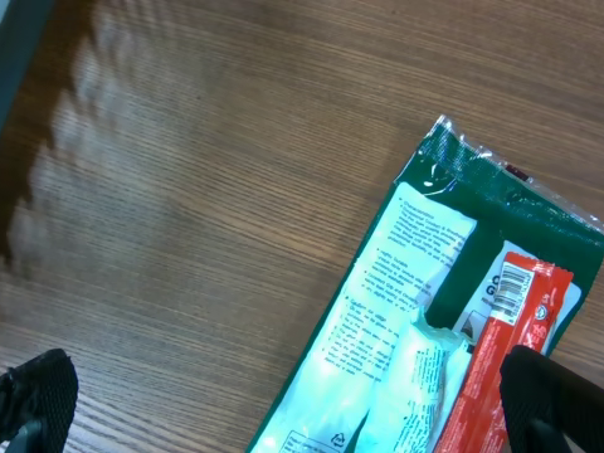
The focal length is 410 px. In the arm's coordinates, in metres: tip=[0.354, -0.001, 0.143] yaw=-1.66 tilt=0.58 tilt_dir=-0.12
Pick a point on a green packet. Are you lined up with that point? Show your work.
Green packet: at (468, 212)
Going straight down, the gripper lands at: (284, 315)
Gap right in the image ≈ 0.110 m
Gap up in the image ≈ 0.063 m
Image right, in the arm's axes = (cos(yaw), sin(yaw)) = (cos(-1.66), sin(-1.66)) = (-0.089, -0.996)
Image up, in the arm's axes = (-sin(yaw), cos(yaw)) = (0.996, -0.089)
Move = gap right × image right + gap up × image up = 0.110 × (-0.089, -0.996) + 0.063 × (0.996, -0.089) = (0.053, -0.115) m
New position = tip + move = (0.354, -0.001) + (0.053, -0.115) = (0.407, -0.116) m
Length of the move = √(0.053² + (-0.115)²) = 0.127 m
Lined up (within 0.02 m)? 0.127 ≥ 0.02, so no
